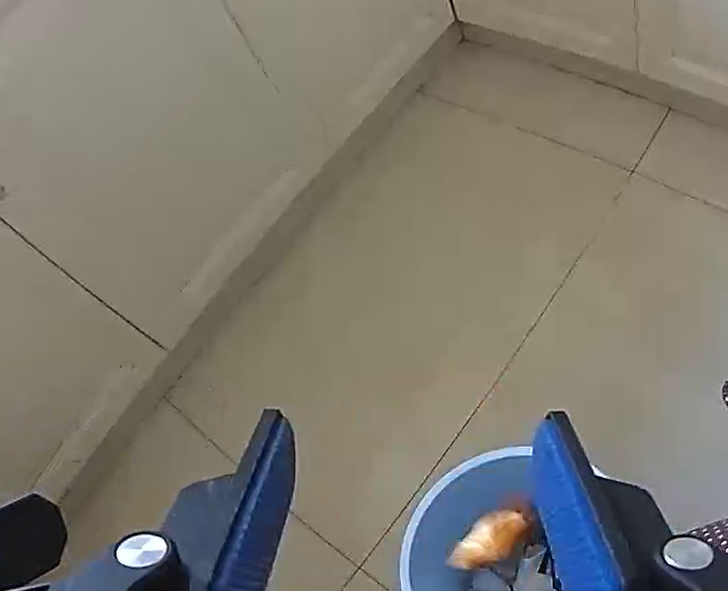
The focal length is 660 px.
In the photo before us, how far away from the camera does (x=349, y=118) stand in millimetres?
1184

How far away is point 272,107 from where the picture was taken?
3.376 feet

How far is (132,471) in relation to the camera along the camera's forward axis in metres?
1.123

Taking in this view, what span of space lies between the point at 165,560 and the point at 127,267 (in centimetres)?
94.4

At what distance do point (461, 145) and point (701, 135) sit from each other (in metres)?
0.453

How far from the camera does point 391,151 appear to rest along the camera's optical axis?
1.267 m

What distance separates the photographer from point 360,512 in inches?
37.64

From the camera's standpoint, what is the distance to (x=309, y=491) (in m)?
1.000

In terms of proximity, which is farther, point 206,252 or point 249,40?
point 206,252

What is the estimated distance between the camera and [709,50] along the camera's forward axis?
2.950ft

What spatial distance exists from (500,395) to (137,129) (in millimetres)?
652

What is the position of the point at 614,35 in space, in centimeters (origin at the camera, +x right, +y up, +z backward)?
(43.1, 45.0, -102.7)

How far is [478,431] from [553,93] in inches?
26.55

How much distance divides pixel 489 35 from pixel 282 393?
2.717 ft

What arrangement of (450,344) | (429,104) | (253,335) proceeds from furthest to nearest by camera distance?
(429,104)
(253,335)
(450,344)

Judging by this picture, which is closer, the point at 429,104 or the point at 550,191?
the point at 550,191

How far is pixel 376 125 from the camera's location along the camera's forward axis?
126.4 centimetres

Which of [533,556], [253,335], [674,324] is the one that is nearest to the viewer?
[533,556]

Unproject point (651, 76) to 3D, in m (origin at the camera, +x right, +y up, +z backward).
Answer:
(0.505, 0.385, -1.042)

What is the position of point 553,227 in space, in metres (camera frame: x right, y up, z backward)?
(0.316, 0.114, -1.072)

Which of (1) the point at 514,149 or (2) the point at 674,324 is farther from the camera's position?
(1) the point at 514,149

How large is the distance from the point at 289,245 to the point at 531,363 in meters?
0.512

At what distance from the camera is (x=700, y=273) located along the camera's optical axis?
941 millimetres
